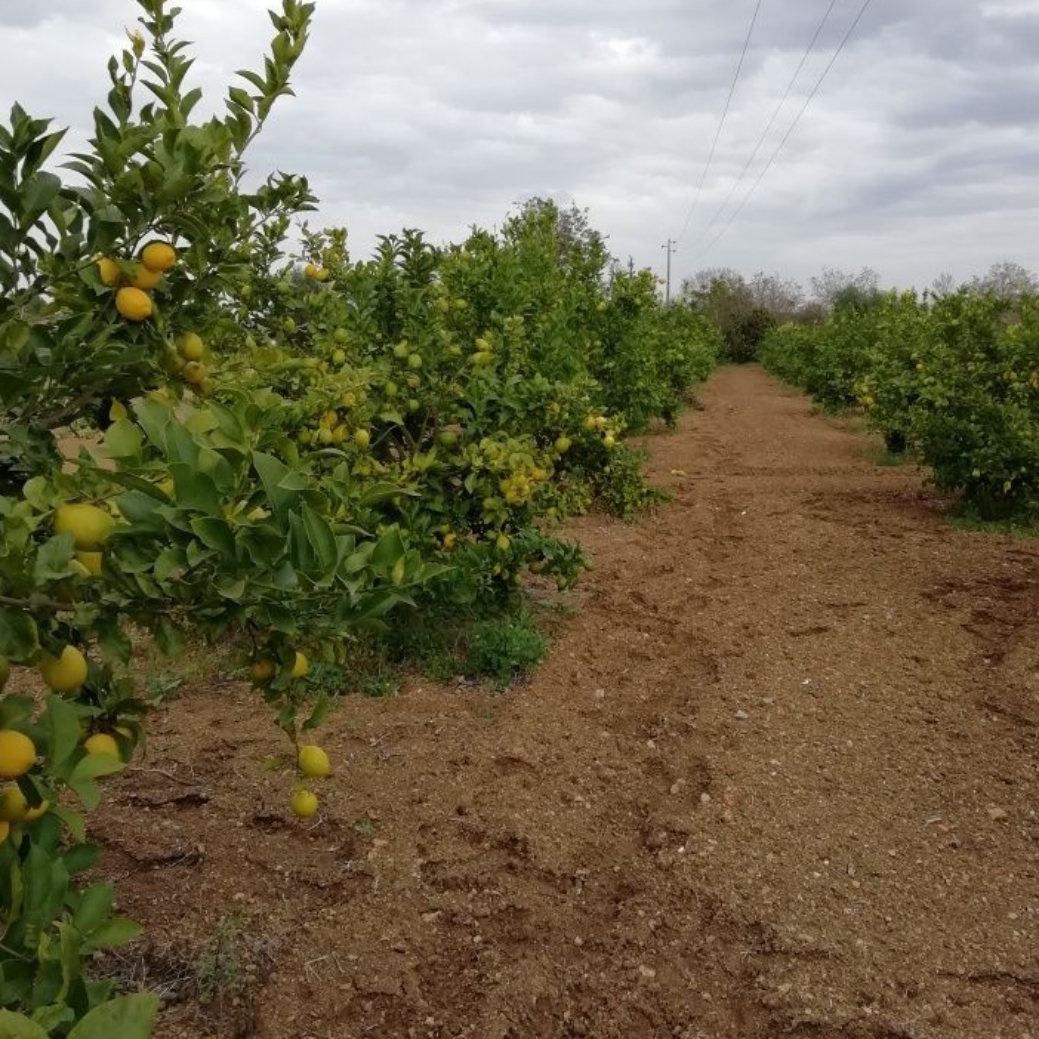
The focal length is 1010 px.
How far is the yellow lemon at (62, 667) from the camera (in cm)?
124.5
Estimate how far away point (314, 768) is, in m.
1.552
